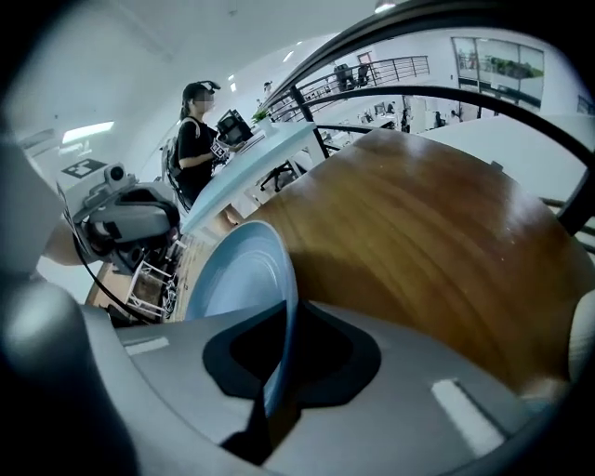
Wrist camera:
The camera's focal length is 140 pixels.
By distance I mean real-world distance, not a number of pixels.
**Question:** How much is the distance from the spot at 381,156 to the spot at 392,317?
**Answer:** 241 mm

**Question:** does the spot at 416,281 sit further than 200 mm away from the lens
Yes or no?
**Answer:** no

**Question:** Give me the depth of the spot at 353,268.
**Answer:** 138 mm

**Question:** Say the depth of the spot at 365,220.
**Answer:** 160 mm

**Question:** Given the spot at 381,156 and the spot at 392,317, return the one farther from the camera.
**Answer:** the spot at 381,156

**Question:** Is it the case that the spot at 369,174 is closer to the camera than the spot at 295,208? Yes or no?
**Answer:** yes

